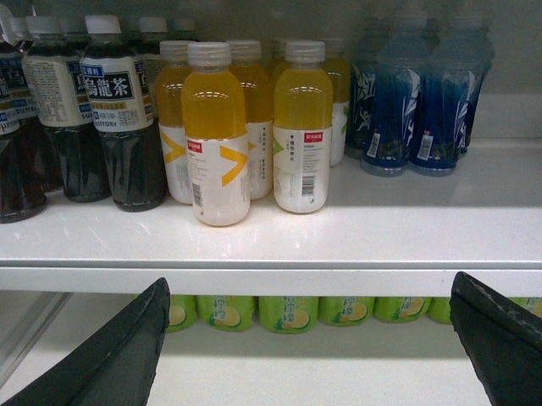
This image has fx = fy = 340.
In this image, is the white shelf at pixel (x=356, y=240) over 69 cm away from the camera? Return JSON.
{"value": false}
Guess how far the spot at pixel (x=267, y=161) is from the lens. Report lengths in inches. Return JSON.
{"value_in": 16.1}
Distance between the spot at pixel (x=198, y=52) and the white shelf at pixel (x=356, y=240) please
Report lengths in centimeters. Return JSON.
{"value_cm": 24.1}
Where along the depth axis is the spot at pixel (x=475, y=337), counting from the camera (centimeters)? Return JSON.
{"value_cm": 8.9}
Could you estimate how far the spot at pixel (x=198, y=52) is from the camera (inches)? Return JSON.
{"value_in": 12.0}
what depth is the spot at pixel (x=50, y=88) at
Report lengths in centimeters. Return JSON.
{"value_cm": 36.0}
